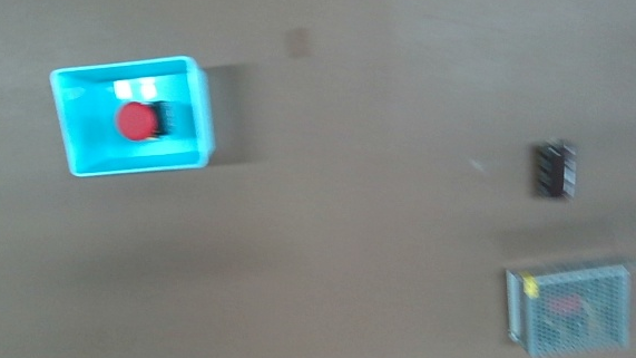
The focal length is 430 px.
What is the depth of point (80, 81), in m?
0.46
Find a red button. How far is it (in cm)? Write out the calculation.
Position in the image: (137, 119)
Edges: (117, 121), (157, 121)
Size in pixels = 157 - 117 = 40 px
Real size: about 3.9 cm
Depth = focal length * real size / size in pixels = 430 * 3.9 / 40 = 41.9 cm
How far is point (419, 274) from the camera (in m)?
0.53
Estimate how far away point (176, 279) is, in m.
0.55
